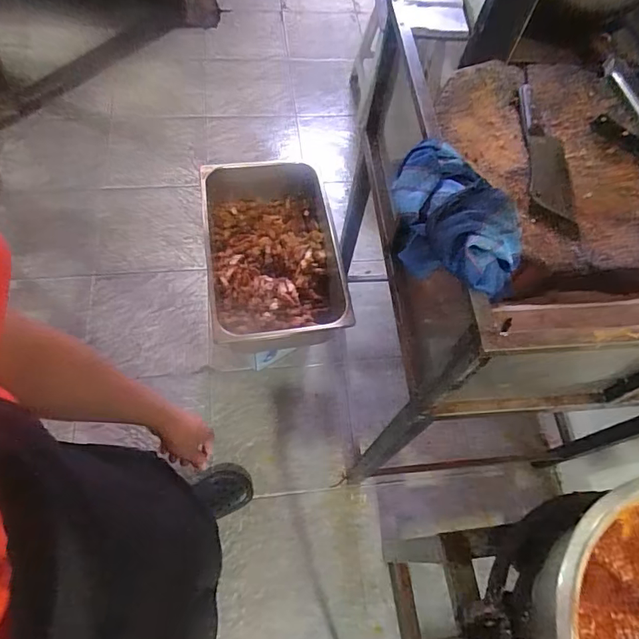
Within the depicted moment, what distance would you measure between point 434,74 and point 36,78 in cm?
180.0

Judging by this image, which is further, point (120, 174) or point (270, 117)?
point (270, 117)

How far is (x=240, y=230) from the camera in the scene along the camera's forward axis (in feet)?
4.127

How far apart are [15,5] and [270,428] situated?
2085 millimetres

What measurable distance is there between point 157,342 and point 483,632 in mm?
1174

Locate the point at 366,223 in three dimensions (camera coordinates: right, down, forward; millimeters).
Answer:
(169, -347, 1682)

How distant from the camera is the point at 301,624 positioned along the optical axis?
1.202 metres

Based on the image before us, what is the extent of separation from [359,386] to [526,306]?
2.494ft

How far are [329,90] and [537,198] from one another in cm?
157.4

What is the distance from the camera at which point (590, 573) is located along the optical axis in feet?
2.007

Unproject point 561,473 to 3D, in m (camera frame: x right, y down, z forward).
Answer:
(0.730, 0.466, 1.403)

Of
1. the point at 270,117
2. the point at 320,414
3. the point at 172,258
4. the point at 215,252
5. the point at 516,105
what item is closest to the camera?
the point at 516,105

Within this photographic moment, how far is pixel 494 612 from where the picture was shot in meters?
0.724

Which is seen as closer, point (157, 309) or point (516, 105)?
point (516, 105)

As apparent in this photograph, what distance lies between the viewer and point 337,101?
207.4 centimetres

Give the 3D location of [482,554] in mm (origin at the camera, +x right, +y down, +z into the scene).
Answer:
(296, 426, 844)

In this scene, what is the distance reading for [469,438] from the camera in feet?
4.729

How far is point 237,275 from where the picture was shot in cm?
119.5

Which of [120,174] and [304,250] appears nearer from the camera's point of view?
[304,250]

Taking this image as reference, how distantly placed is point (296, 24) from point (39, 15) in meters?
1.154

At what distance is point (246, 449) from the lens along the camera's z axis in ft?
4.545

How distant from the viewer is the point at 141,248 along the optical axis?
164.2 centimetres

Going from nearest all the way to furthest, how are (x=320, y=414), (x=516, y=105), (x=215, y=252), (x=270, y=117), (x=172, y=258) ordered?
(x=516, y=105) < (x=215, y=252) < (x=320, y=414) < (x=172, y=258) < (x=270, y=117)
